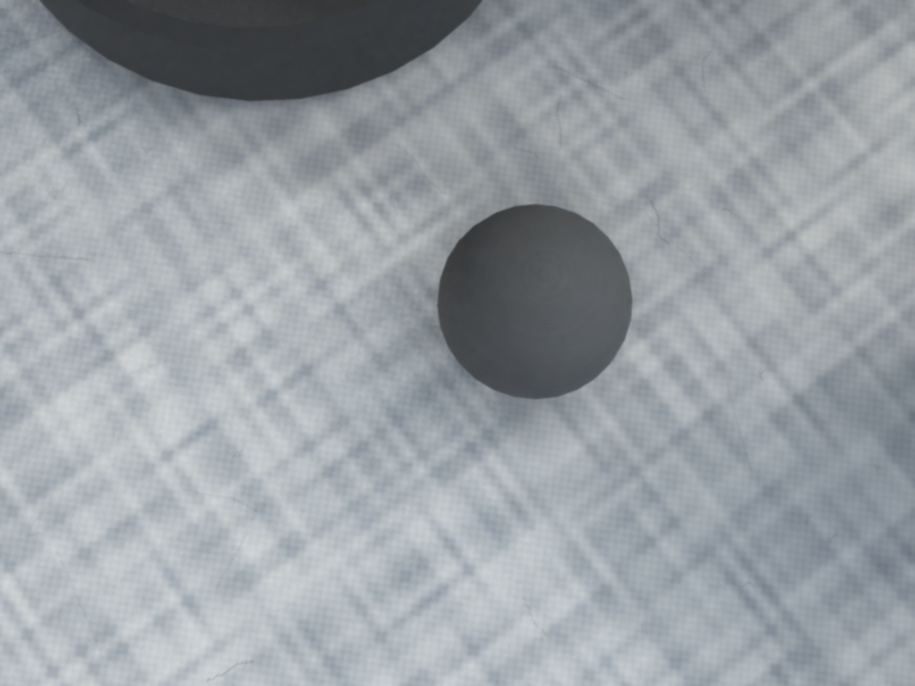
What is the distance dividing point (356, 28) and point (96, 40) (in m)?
0.064

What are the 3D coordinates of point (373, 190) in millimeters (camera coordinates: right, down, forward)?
(-20, -36, 351)

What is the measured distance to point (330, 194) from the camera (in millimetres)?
350

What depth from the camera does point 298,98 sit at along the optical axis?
1.150ft

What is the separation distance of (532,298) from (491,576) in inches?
2.68

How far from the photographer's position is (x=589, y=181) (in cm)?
35.5

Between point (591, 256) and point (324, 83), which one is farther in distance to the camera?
point (324, 83)

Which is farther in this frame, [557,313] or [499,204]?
[499,204]

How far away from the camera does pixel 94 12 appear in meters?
0.325

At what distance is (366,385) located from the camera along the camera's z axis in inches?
13.36

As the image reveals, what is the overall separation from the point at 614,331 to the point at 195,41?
4.38 inches

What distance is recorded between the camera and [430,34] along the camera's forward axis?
347 millimetres

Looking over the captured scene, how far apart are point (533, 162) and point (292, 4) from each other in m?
0.070

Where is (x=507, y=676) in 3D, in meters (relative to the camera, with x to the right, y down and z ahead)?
(0.011, 0.074, 0.326)

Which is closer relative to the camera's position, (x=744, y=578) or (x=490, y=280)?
(x=490, y=280)

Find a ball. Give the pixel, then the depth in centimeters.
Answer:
(534, 301), 30.3 centimeters

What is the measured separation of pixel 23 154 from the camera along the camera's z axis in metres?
0.348

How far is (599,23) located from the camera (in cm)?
36.5
